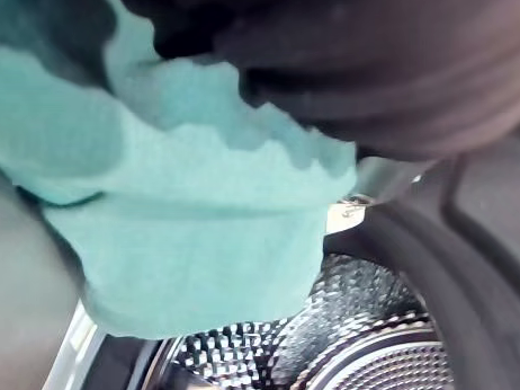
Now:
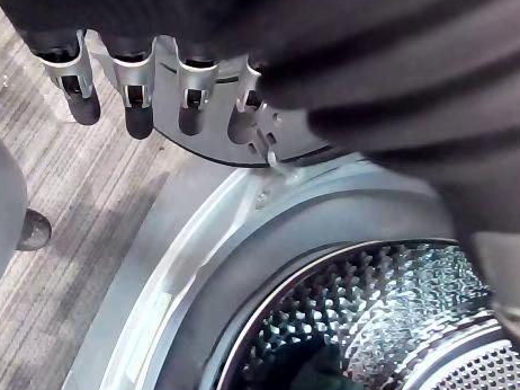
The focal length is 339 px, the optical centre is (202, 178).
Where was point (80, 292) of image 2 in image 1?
hidden
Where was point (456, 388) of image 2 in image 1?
[363, 377]
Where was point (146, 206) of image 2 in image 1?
hidden
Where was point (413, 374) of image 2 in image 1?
[329, 362]
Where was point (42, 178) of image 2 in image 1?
out of view
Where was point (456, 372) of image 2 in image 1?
[365, 363]
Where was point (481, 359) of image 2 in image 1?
[387, 353]
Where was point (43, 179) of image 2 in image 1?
hidden
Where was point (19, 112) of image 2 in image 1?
out of view
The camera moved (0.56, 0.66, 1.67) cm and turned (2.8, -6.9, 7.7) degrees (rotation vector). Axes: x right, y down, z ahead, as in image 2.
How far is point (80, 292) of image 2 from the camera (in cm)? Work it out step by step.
Same point in image 1: hidden, so can't triangulate
Depth by eye ≈ 54.1 cm
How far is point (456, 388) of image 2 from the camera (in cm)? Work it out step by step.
Same point in image 1: (363, 377)
Lens distortion: small
With the camera's turn undone = (363, 377) rotated by (-2.8, 6.9, -7.7) degrees = (452, 387)
Parallax in x = 452 − 456 = -4 px, too small to triangulate
Depth by eye ≈ 51.8 cm
